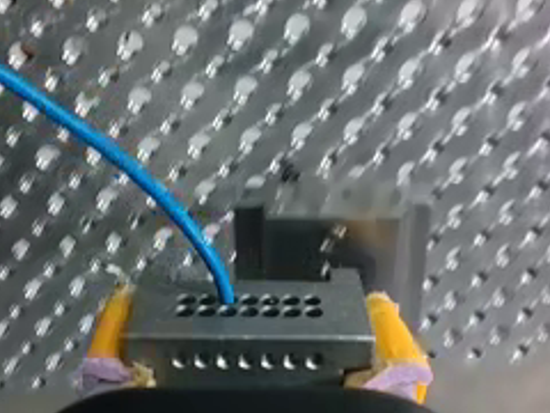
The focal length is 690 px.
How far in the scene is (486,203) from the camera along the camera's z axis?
0.891ft

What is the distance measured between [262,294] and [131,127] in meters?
0.15

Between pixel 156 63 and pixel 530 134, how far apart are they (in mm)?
139

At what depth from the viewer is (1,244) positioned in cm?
27.9

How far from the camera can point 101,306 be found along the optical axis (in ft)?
0.96

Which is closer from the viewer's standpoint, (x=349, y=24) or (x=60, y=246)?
(x=349, y=24)

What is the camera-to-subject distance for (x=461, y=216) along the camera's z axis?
27.6 centimetres

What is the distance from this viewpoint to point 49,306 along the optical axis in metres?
0.29

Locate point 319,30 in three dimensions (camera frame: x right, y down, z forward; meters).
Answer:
(0.015, -0.061, 0.241)

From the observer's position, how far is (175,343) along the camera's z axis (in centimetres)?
11.2

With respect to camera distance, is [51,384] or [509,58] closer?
[509,58]

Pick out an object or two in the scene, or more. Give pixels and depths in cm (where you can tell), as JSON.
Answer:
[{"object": "blue cable", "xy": [17, 90]}, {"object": "holder", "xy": [326, 246], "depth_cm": 14.8}, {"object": "connector", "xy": [250, 331], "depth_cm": 11.3}]

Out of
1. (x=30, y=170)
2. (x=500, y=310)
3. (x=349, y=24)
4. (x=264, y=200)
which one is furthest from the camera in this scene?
(x=500, y=310)

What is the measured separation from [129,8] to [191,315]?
0.15 metres

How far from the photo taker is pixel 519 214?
27.6cm

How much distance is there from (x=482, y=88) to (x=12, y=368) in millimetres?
233

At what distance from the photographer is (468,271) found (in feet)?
0.94

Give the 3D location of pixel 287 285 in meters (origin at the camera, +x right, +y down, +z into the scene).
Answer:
(0.002, 0.014, 0.126)
